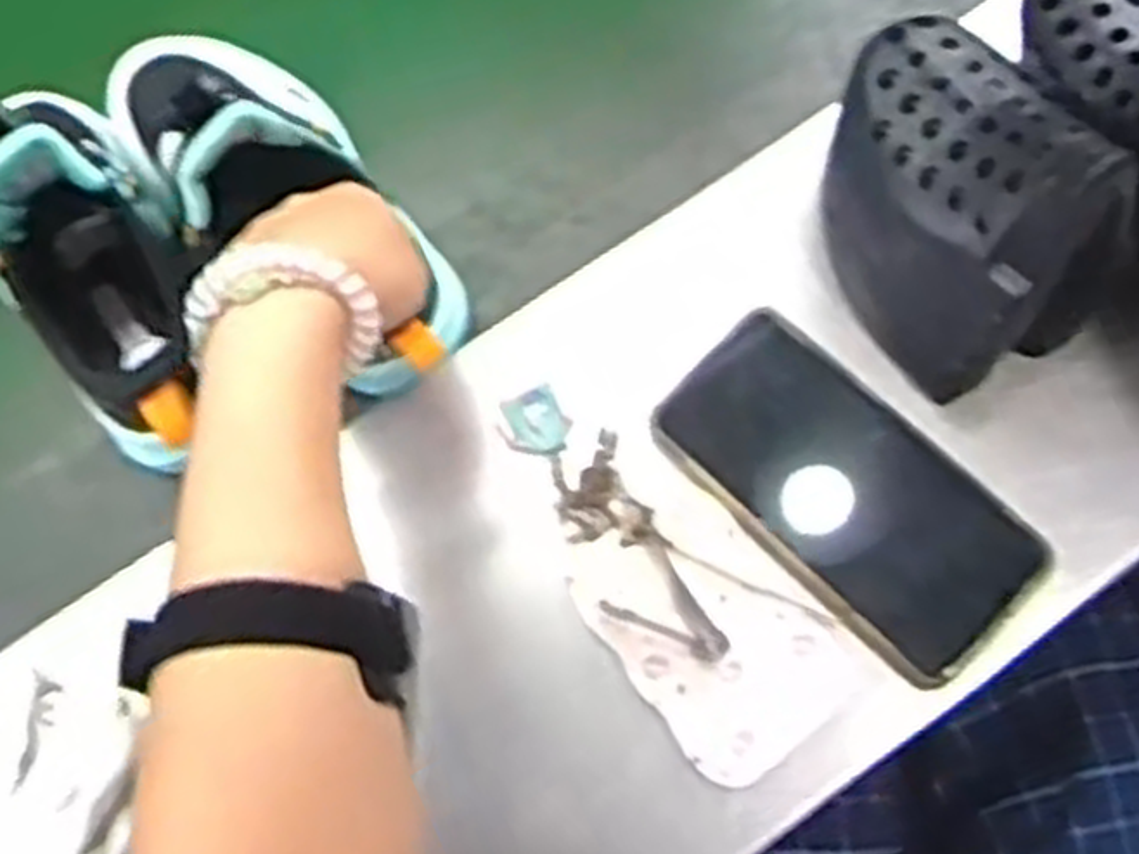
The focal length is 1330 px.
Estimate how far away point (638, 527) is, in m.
0.526
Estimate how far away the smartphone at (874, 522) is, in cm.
53.6
